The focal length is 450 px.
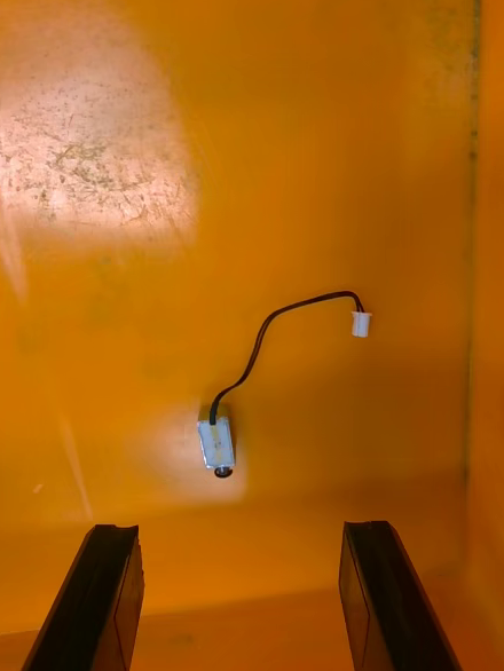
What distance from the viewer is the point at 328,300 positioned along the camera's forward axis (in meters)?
0.155

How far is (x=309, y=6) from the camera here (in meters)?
0.126

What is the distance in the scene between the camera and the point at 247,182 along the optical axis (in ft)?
0.462

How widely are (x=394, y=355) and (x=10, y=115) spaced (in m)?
0.147

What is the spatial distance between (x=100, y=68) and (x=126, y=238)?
0.050 meters

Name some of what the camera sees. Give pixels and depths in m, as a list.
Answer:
- white plug (362, 323): 0.153 m

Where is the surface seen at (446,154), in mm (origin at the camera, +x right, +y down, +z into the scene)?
(62, -58, 141)

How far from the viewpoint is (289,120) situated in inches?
5.33

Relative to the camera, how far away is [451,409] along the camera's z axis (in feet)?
0.566

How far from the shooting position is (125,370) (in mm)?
159

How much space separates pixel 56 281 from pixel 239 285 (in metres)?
0.061

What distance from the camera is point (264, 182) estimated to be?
0.462 ft

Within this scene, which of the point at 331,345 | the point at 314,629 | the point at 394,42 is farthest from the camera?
the point at 314,629

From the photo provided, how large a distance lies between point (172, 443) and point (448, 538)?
0.126m

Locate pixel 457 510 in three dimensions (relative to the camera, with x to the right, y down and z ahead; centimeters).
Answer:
(8.6, 7.3, 18.9)

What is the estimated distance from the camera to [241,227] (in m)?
0.145

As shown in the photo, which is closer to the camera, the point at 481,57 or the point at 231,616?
the point at 481,57

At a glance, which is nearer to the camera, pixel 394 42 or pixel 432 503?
pixel 394 42
